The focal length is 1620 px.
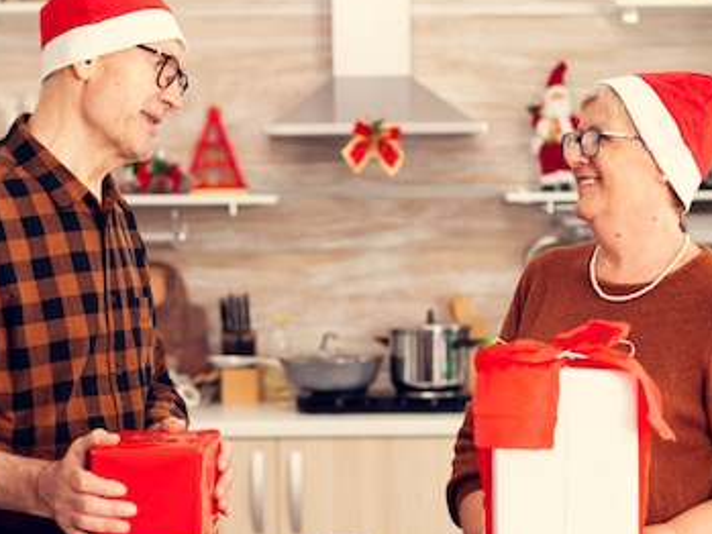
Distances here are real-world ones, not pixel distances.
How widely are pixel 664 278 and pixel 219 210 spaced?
8.75 ft

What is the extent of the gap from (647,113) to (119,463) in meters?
0.93

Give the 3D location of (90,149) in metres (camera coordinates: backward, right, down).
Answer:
(-2.54, -0.41, -0.18)

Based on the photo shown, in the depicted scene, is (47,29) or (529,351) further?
(47,29)

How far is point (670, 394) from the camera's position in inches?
89.7

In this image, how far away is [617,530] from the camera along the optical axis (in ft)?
6.56

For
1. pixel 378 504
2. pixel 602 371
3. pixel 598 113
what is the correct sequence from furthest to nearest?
1. pixel 378 504
2. pixel 598 113
3. pixel 602 371

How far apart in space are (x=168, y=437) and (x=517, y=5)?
9.79 ft

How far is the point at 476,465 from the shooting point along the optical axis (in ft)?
7.93

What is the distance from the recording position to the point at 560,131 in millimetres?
4667

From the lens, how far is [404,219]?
487 centimetres

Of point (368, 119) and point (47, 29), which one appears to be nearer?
point (47, 29)

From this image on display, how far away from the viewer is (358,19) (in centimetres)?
467

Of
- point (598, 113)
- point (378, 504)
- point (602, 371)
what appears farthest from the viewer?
point (378, 504)

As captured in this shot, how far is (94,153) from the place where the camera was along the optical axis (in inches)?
100

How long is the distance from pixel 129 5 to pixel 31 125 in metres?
0.25

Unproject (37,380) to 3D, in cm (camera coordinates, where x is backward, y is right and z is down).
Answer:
(-239, -47, 17)

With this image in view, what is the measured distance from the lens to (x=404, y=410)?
173 inches

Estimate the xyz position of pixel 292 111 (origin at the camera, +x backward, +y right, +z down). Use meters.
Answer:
(-4.64, -0.18, -0.45)

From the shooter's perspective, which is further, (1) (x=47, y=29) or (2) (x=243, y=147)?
(2) (x=243, y=147)

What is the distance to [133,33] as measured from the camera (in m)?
2.54

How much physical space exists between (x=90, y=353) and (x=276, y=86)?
2467 mm

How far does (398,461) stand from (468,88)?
1.20m
